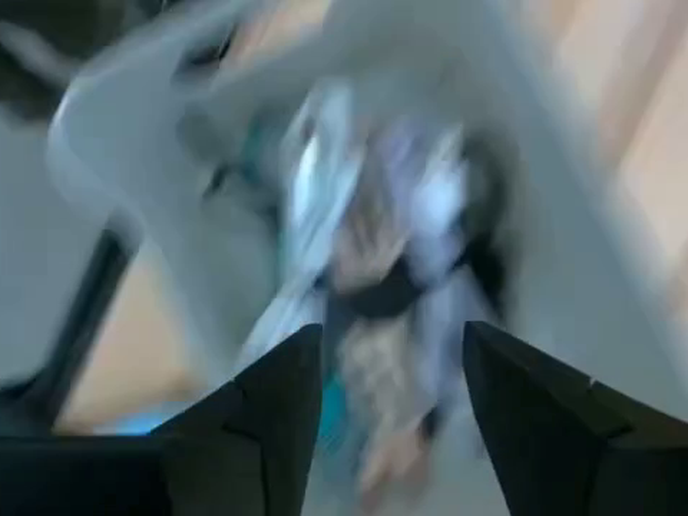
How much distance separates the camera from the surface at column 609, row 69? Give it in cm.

20.1 centimetres.

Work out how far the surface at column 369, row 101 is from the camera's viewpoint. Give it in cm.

21.1 centimetres.

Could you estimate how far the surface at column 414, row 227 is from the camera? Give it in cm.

17.2 centimetres.

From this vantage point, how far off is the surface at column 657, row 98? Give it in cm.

19.8 centimetres.

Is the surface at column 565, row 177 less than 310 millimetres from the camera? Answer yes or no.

Yes.

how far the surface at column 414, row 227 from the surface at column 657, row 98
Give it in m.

0.127 metres.

